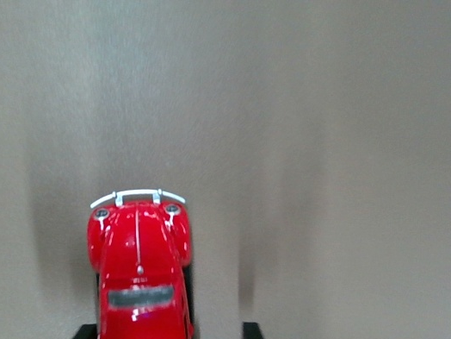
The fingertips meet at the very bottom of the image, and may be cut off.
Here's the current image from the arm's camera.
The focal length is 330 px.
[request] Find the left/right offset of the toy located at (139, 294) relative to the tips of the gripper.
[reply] Left 1.0 cm.
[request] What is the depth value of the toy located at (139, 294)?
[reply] About 13.2 cm.
